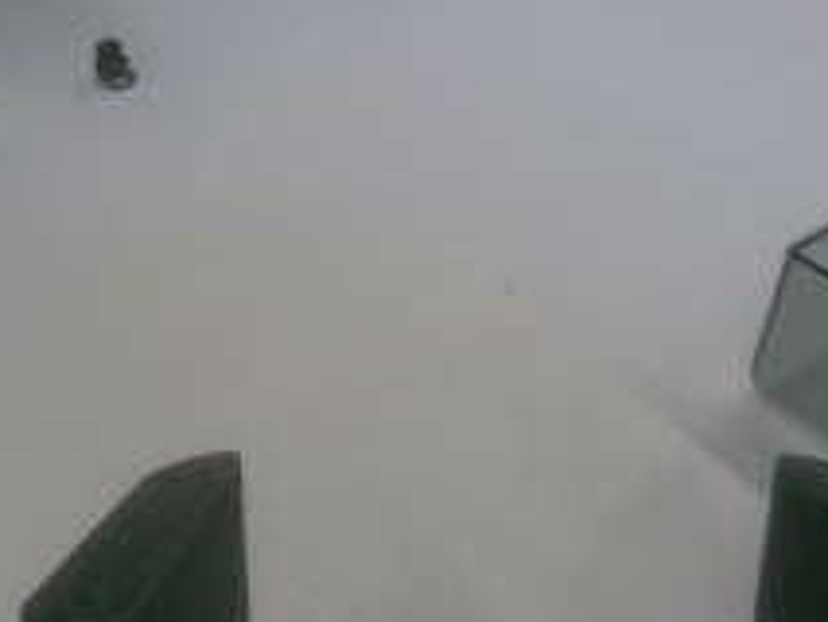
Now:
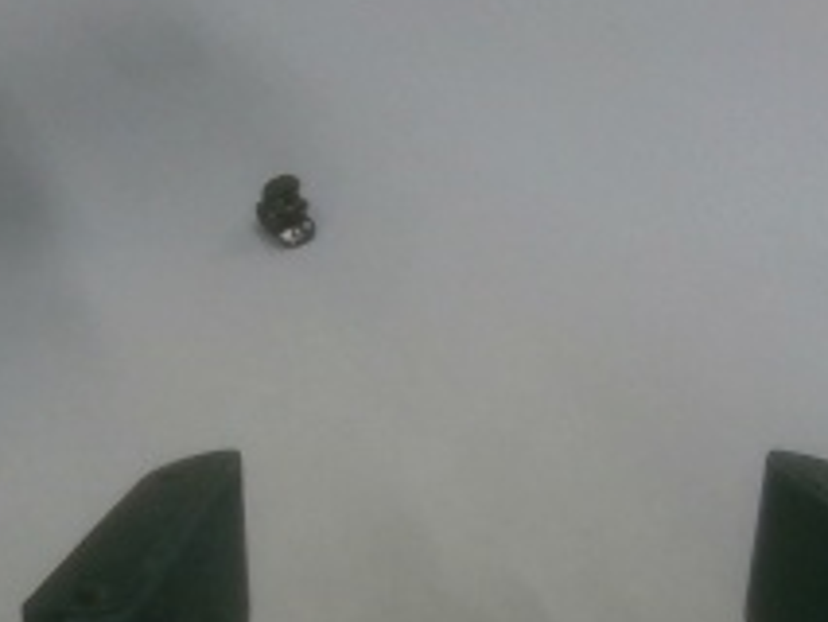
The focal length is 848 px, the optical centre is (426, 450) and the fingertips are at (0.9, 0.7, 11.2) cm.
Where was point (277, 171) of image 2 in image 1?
[104, 35]
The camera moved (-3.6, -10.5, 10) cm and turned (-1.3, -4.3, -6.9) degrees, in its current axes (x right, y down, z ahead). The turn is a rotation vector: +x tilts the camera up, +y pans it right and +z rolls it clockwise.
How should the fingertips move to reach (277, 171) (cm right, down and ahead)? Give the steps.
Same point in image 1: (104, 35)
Lens distortion: small
With the camera's turn undone = (104, 35) rotated by (1.3, 4.3, 6.9) degrees = (224, -11)
Parallax in y = -11 - 171 = -182 px
Pixels from centre = -11 - 450 = -461 px
Depth = (focal length * move down - pixels from centre * move ahead) / parallax = (848 * (-10.5) - (-461) * 10) / (-182) = (-8904 - (-4610)) / (-182) = -4294 / (-182) = 23.6 cm
Right of the camera = (x - centre x) * depth / focal length = (277 - 426) * 23.6 / 848 = -4.1 cm
Down from the camera = (y - centre y) * depth / focal length = (171 - 450) * 23.6 / 848 = -7.8 cm
From the fingertips = (right, down, depth) - fingertips = (-4.1, -7.8, 23.6) - (0.9, 0.7, 11.2) = (-5.0, -8.5, 12.4) cm
Would the fingertips close on that exact spot? no
